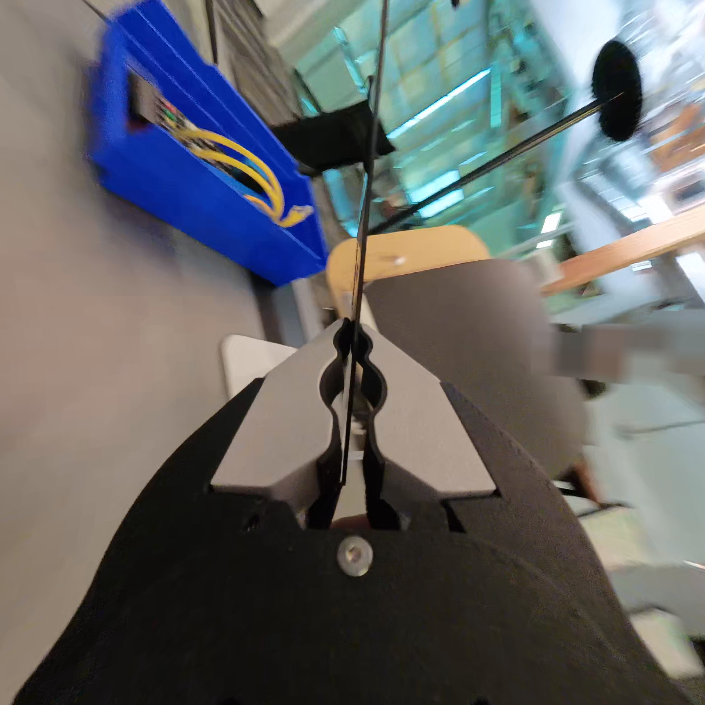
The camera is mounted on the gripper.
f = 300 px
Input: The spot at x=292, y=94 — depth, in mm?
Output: roughly 3831 millimeters
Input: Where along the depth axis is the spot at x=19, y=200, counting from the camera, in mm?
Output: roughly 230 millimeters
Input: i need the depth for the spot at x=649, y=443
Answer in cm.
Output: roughly 338 centimeters
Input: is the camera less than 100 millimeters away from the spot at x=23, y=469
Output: no
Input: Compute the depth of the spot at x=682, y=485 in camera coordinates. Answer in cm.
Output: roughly 322 centimeters
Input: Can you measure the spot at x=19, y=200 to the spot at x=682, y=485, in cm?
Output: roughly 512 centimeters
